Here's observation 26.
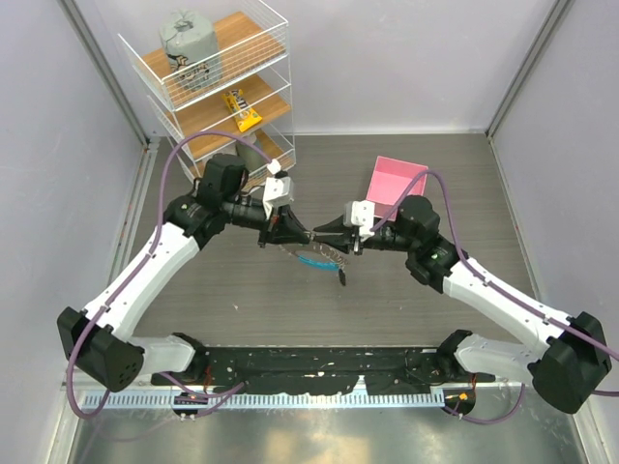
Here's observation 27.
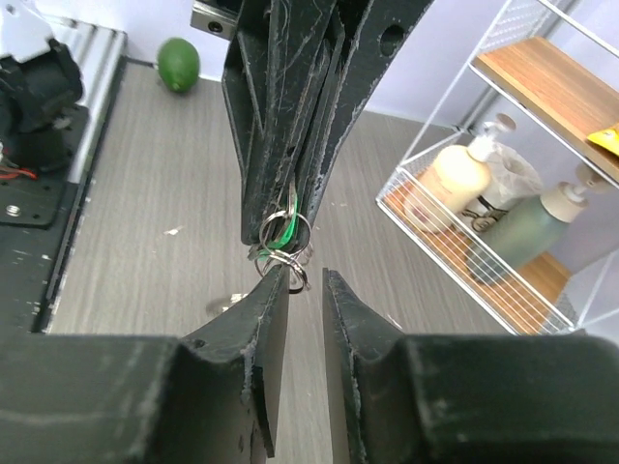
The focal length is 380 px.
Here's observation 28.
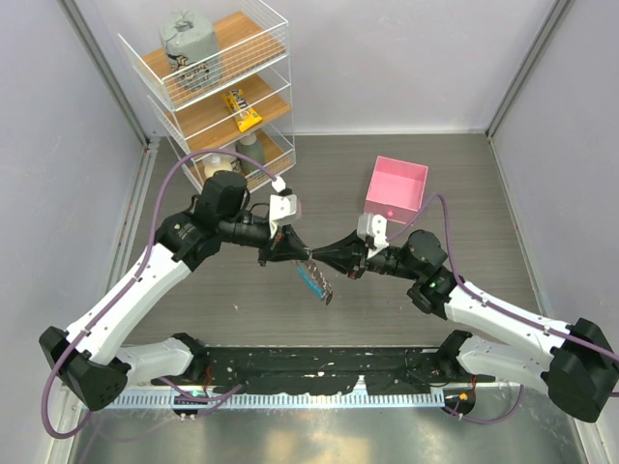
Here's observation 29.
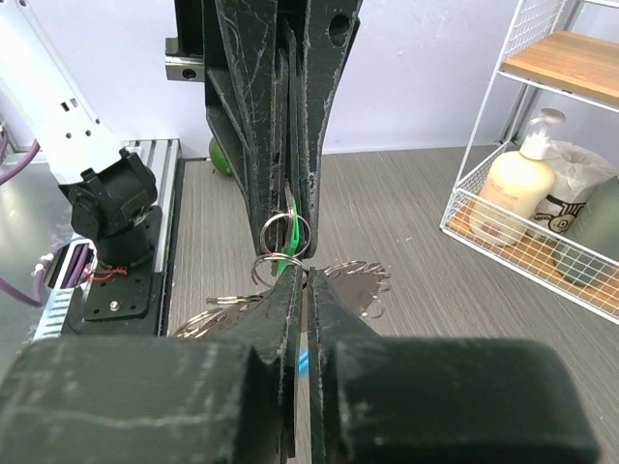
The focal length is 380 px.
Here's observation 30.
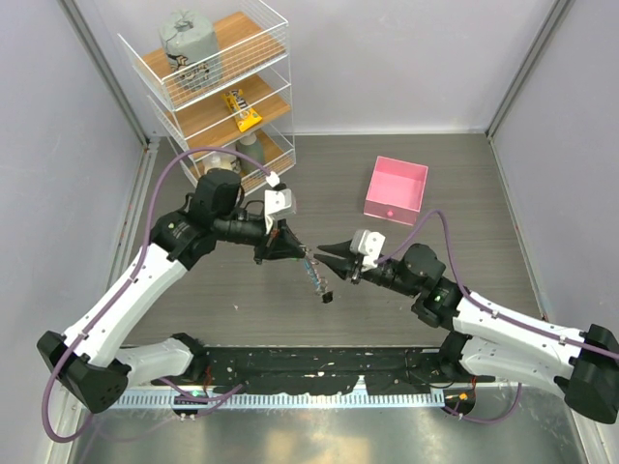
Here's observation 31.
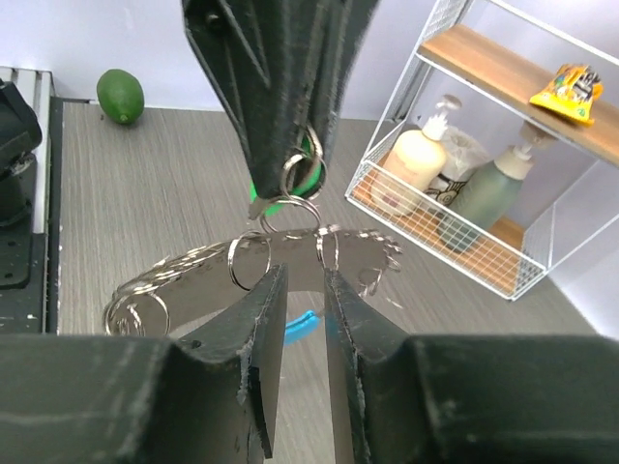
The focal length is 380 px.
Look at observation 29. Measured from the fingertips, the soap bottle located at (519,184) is forty-two centimetres away.
